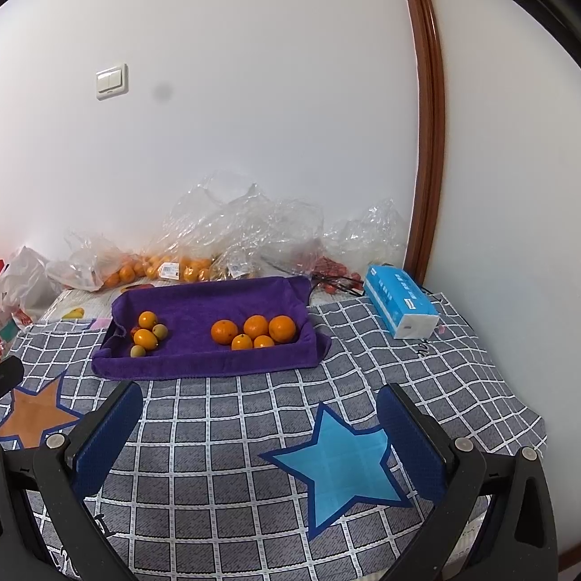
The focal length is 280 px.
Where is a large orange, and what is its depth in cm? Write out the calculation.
Position in the image: (283, 330)
Edges: (272, 338), (291, 319)
Size in the image = √((291 − 272)² + (338 − 319)²) = 27 px
Real size ≈ 4.1 cm
Distance = focal length × real size ÷ size in the image = 280 × 4.1 ÷ 27 = 42.5 cm
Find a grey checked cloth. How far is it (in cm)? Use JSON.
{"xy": [191, 503], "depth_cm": 22.1}
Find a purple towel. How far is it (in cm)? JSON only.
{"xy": [188, 309], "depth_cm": 51.1}
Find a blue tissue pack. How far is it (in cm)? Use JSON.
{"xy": [407, 311], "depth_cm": 39.7}
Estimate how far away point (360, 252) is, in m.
0.60
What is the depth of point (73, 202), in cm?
58.6
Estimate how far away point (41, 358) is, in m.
0.39
